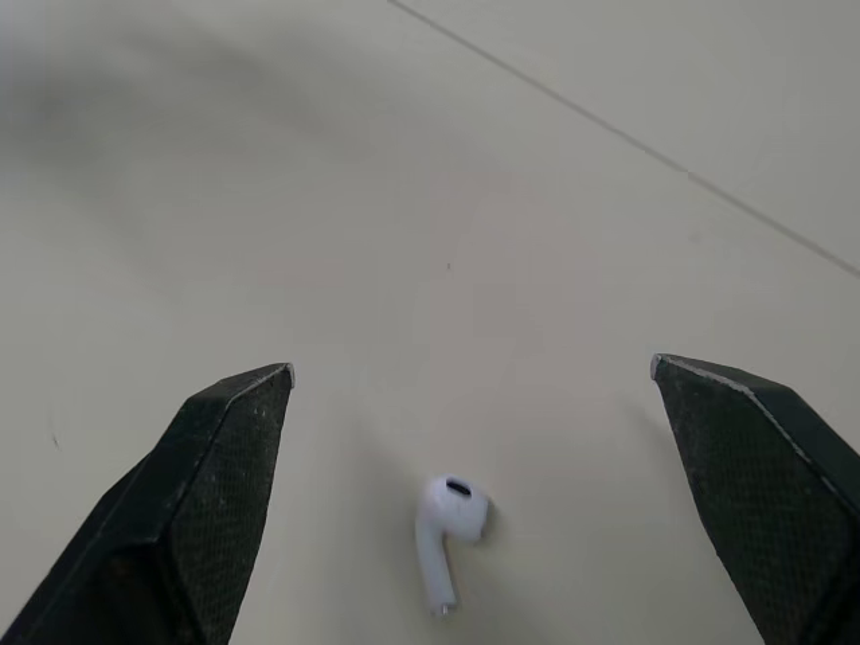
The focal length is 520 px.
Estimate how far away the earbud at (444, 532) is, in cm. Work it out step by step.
Real size ≈ 2.6 cm
Edges: (424, 586), (465, 481)
Size in the image = sqrt((465 - 424)^2 + (586 - 481)^2) = 113 px
Distance from the camera = focal length * real size / size in the image = 520 * 2.6 / 113 = 12.0 cm
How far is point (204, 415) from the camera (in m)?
0.071
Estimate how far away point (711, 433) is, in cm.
8.2
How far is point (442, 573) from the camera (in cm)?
12.3
